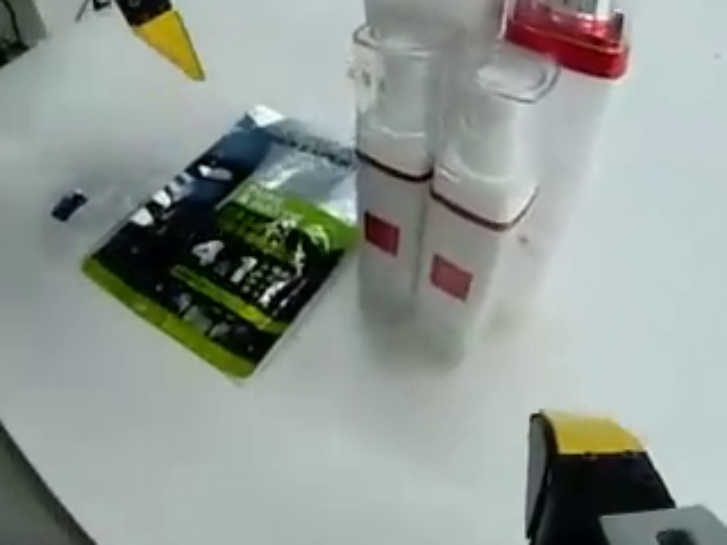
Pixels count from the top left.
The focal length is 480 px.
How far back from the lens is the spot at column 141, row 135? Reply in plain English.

Roughly 0.298 m.

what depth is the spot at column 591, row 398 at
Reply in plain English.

It's roughly 0.183 m from the lens.

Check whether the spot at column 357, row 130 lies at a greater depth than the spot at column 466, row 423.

no

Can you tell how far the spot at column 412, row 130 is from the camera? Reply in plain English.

About 0.136 m.

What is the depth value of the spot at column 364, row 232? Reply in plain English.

Maybe 0.178 m.

